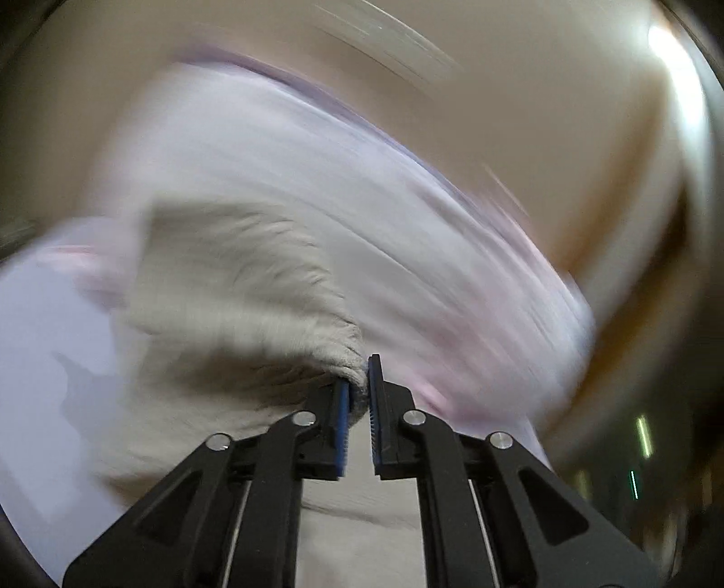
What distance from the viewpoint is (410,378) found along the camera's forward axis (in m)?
0.367

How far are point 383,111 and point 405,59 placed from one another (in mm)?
100

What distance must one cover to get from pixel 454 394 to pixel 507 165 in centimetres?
41.4

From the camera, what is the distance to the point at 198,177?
212mm

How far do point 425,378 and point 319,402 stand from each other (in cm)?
32.6

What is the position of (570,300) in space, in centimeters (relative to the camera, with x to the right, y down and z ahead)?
(43.5, 1.1, 46.1)

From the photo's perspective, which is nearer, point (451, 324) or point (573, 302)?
point (451, 324)

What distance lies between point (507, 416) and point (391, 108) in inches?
24.65

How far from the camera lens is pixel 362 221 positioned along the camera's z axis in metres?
0.276

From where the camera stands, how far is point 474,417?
44.1cm

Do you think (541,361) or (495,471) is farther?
(541,361)

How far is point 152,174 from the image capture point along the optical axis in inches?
7.53

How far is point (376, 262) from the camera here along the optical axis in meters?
0.290

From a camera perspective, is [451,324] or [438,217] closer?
[438,217]

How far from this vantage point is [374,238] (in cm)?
28.2

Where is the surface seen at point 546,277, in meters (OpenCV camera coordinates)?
(0.331, -0.031, 0.419)

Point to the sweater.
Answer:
[235,289]

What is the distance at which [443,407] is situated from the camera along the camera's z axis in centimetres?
40.2
